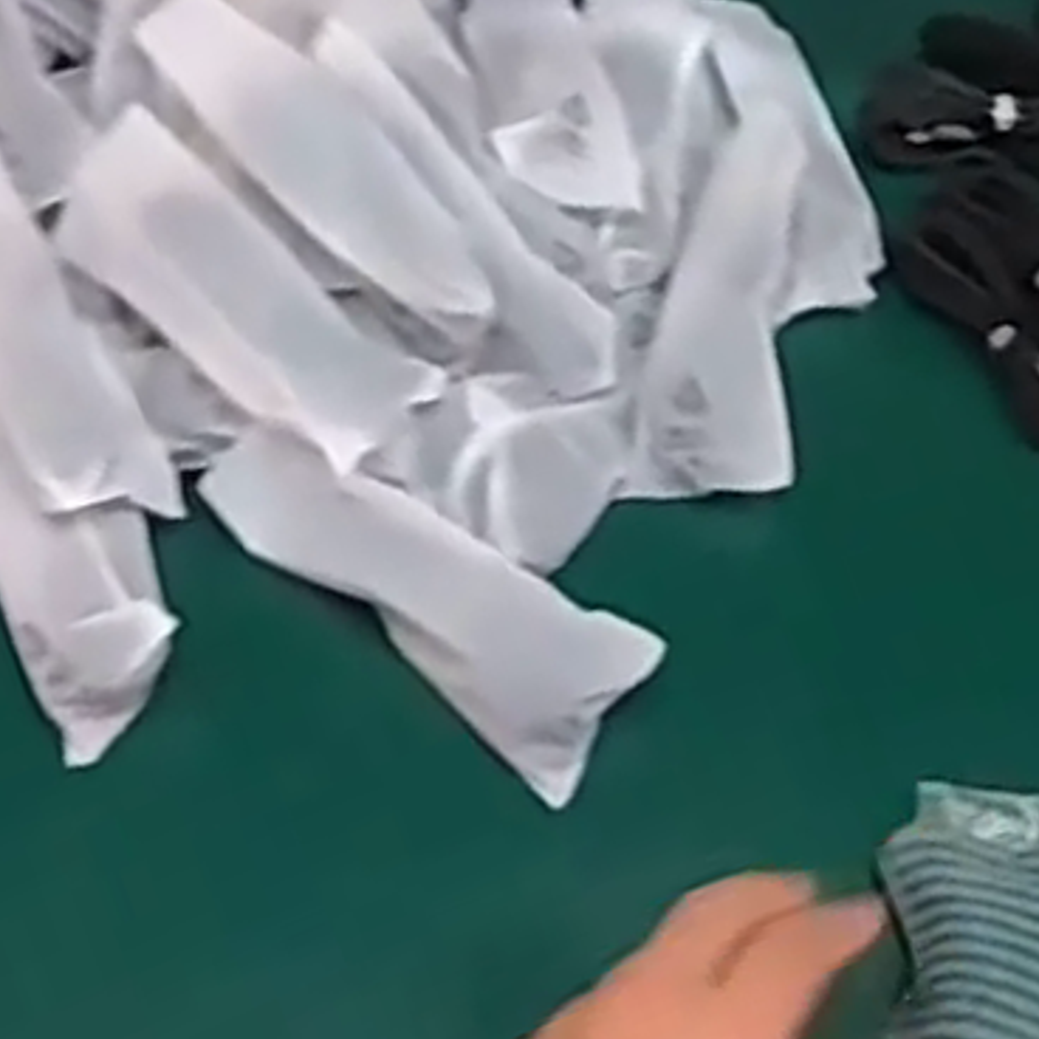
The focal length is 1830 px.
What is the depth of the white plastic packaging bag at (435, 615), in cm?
57.8
